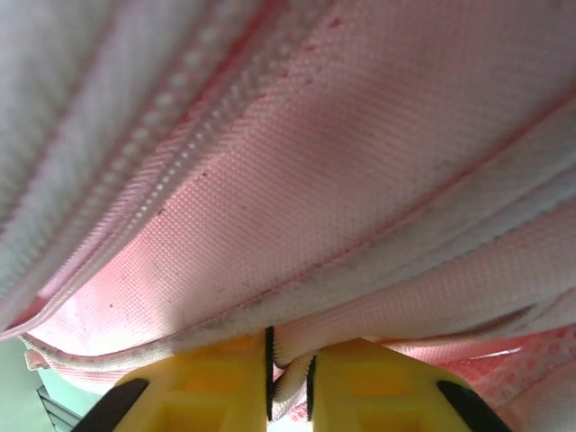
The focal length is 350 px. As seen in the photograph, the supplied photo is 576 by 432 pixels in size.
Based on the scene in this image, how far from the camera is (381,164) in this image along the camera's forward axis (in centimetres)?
6.3

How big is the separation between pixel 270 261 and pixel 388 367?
0.031m

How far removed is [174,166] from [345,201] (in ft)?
0.108

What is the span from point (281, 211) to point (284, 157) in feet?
0.034

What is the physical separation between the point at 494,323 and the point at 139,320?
0.082 meters

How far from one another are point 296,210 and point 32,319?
8.2 cm

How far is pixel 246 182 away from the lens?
2.73 inches

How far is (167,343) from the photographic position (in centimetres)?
8.4

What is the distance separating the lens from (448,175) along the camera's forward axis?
61 mm

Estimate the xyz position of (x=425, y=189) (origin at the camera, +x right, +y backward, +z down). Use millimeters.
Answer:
(25, -63, -5)

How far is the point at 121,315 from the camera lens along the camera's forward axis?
0.090 metres

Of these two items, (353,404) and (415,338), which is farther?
(415,338)

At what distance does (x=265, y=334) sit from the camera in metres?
0.080

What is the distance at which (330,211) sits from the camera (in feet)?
0.221

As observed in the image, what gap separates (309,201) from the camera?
68mm

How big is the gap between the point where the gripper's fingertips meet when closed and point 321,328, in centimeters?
2.4

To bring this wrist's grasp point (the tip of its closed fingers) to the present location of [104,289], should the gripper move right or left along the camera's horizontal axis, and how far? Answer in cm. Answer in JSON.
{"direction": "left", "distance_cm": 4.8}

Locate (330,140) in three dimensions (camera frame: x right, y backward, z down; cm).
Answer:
(0.8, -6.4, -1.4)

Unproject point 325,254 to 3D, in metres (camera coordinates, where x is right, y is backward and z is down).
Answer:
(0.008, -0.069, 0.007)

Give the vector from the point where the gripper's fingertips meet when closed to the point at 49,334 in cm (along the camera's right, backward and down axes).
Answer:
(-7.7, -1.8, 0.4)

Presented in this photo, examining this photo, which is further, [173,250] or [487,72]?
[173,250]

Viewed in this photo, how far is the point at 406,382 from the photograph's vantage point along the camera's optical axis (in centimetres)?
6.5

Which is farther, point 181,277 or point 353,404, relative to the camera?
point 181,277

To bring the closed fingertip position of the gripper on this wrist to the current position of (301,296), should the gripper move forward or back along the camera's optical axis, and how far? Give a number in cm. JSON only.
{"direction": "back", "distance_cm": 2.4}

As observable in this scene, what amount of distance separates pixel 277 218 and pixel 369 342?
0.035m
